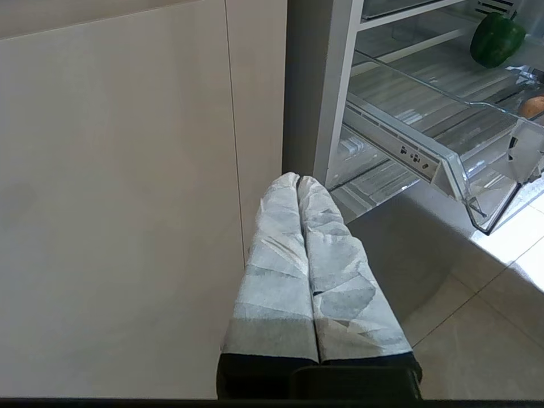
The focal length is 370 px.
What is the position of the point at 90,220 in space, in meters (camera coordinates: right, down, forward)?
(-0.161, 0.015, 0.323)

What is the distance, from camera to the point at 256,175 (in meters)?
0.434

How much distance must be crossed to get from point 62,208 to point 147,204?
0.248 feet

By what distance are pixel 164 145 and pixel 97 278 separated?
156mm

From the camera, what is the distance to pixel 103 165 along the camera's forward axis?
30.2cm

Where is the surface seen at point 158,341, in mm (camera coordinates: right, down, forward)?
(-158, 193, 509)

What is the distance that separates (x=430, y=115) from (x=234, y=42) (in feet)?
1.279

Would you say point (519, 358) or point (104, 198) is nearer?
point (104, 198)

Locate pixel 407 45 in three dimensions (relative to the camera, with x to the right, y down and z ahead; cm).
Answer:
(22.3, -26.1, 61.2)

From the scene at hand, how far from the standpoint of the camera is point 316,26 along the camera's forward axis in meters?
0.367

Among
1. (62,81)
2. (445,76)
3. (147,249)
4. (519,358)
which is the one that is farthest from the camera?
(519,358)

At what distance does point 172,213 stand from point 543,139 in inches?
13.60

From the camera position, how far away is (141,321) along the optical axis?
0.457 metres

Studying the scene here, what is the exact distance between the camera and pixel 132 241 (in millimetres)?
369

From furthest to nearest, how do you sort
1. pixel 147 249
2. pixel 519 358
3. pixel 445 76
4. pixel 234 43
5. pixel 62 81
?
1. pixel 519 358
2. pixel 445 76
3. pixel 147 249
4. pixel 234 43
5. pixel 62 81

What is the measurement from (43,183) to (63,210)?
0.031 metres

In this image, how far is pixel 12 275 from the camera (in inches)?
12.01

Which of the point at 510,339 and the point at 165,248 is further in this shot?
the point at 510,339

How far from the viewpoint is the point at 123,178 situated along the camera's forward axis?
321mm

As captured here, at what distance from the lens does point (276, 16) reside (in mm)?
321

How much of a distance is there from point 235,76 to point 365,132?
22.0 cm

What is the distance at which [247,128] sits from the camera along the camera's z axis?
15.01 inches

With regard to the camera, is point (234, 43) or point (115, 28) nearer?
point (115, 28)
